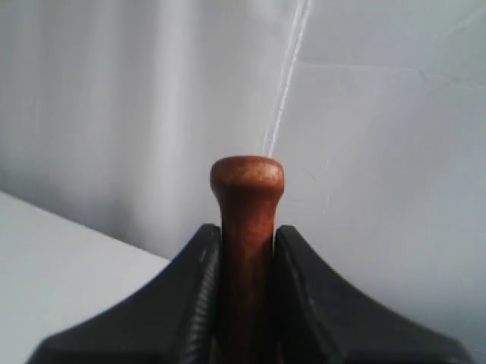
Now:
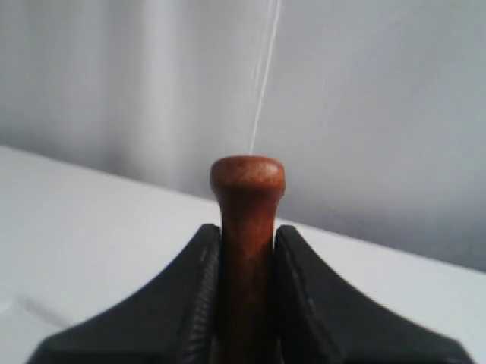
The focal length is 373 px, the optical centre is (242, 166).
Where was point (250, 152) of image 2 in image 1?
hidden
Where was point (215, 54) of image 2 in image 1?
[222, 130]
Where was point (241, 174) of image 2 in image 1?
moved
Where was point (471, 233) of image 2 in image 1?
[474, 326]
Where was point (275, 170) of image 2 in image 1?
moved
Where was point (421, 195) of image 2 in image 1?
[424, 284]
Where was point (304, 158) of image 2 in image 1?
[308, 236]
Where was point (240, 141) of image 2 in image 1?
hidden
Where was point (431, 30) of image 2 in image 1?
[436, 126]
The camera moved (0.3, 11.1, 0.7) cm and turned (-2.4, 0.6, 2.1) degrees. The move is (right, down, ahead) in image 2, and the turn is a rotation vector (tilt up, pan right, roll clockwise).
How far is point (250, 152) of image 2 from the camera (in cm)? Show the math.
Match in image 1: hidden, so can't triangulate
Depth by eye ≈ 72.2 cm
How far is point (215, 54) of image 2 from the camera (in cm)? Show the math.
Match in image 1: (222, 130)
Lens distortion: small
Without the rotation = (222, 130) rotated by (2.4, -0.6, -2.1) degrees = (216, 115)
Shift in y = 115 − 54 = 61 px
Pixels from centre = 115 − 166 = -51 px
Depth = (focal length × move down − pixels from centre × move ahead) ÷ shift = (373 × 11.1 − (-51) × 0.7) ÷ 61 = (4140.3 − (-35.7)) ÷ 61 = 4176 ÷ 61 = 68.5 cm
